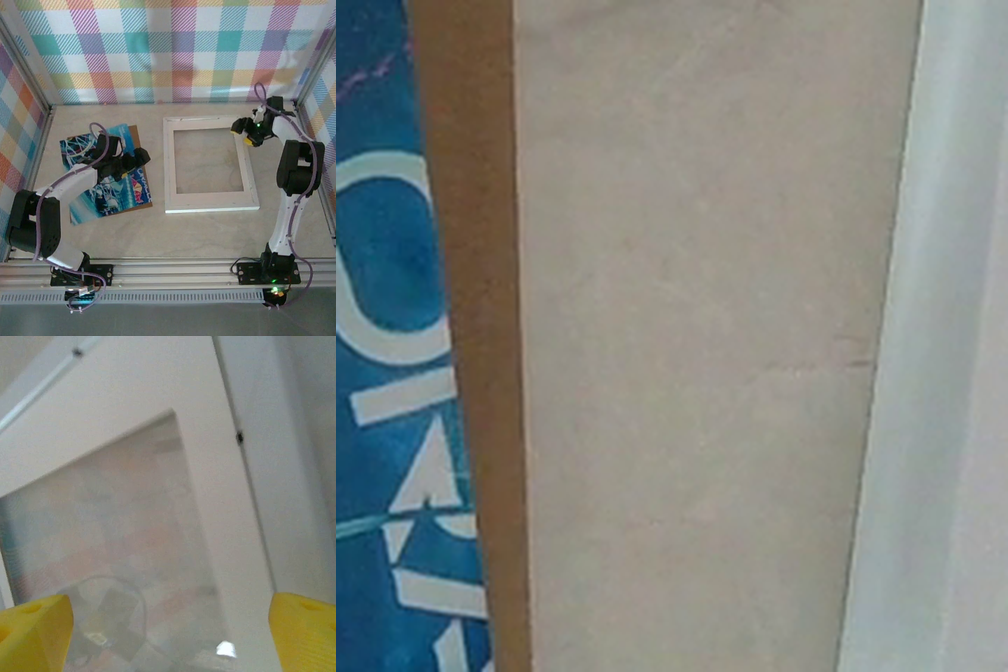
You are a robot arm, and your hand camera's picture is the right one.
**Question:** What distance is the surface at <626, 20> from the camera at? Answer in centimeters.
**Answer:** 18.9 cm

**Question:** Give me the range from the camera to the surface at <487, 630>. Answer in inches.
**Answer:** 7.3 in

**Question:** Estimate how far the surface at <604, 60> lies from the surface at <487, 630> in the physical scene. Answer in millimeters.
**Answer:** 87 mm

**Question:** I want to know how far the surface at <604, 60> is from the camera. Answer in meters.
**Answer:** 0.188 m

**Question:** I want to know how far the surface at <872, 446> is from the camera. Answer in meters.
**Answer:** 0.224 m

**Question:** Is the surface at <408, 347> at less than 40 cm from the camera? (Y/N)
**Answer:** Y

